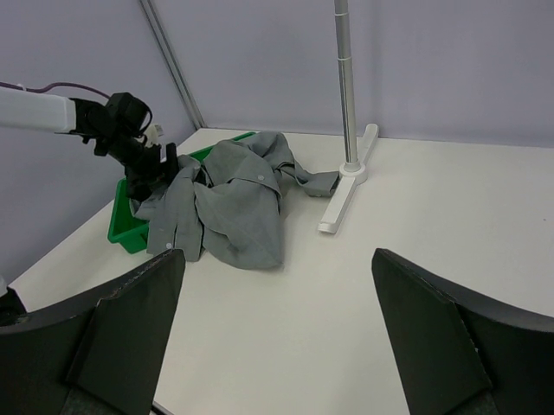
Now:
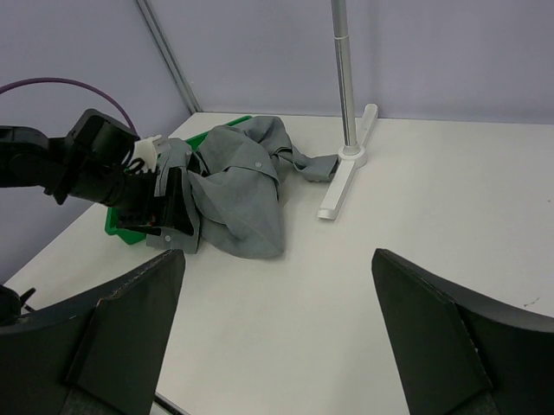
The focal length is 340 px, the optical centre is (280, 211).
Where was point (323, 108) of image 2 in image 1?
[325, 127]
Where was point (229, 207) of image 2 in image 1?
[231, 218]
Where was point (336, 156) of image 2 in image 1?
[337, 173]
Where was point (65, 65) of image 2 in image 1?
[77, 78]
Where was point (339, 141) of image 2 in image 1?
[340, 158]
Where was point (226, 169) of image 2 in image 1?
[229, 181]
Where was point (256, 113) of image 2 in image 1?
[260, 130]
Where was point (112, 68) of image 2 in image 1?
[122, 83]
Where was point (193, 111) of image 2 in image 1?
[198, 126]
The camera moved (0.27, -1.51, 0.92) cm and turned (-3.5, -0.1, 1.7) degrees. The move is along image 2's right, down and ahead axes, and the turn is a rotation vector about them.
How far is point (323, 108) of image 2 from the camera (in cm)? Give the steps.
Same point in image 1: (325, 127)
Lens distortion: small
With the camera's turn undone = (325, 127) rotated by (3.5, 0.1, -1.7) degrees = (324, 103)
Parallax in y = 103 − 108 = -5 px, too small to triangulate
Depth ≈ 89.4 cm
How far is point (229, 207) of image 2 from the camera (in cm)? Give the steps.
Same point in image 1: (231, 218)
Lens distortion: small
With the camera's turn undone = (231, 218) rotated by (3.5, 0.1, -1.7) degrees = (232, 199)
Parallax in y = 199 − 207 = -8 px, too small to triangulate
Depth ≈ 58.3 cm
